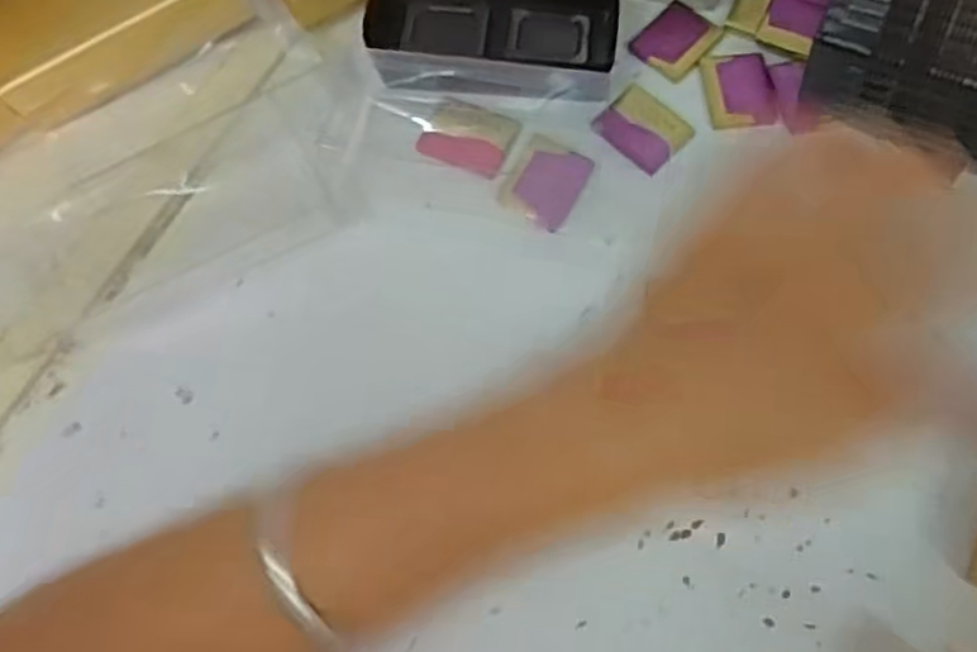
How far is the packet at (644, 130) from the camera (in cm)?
40.3
